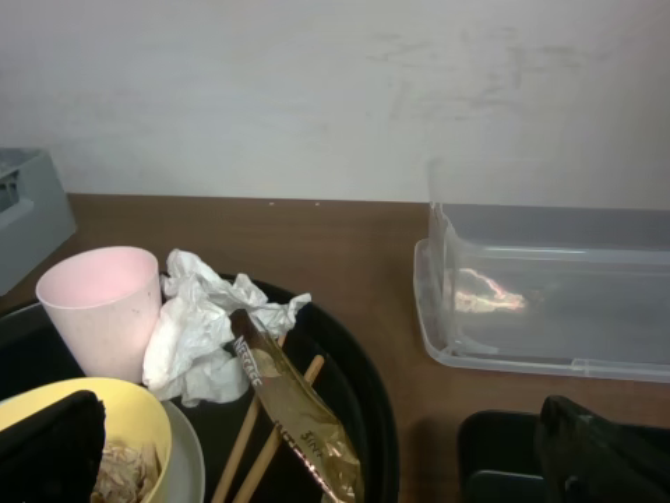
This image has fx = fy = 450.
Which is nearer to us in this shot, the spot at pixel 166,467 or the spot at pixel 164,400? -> spot at pixel 166,467
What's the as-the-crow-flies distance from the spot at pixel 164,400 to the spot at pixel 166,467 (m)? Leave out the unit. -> 0.089
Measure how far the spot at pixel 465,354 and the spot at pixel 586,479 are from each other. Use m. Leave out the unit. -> 0.281
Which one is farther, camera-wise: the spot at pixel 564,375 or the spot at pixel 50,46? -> spot at pixel 50,46
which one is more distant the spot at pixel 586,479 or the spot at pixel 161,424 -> spot at pixel 161,424
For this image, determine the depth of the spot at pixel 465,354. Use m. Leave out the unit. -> 0.353
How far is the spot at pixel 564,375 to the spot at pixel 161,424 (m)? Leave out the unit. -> 0.281
